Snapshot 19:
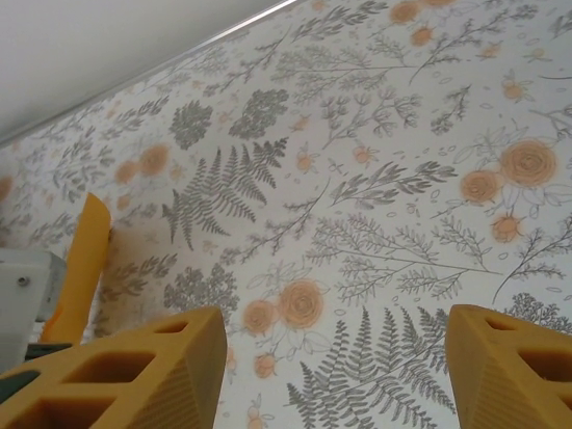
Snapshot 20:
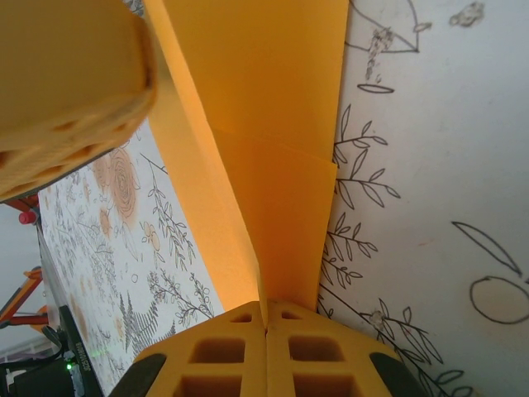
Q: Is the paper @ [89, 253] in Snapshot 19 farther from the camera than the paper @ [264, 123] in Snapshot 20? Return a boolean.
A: true
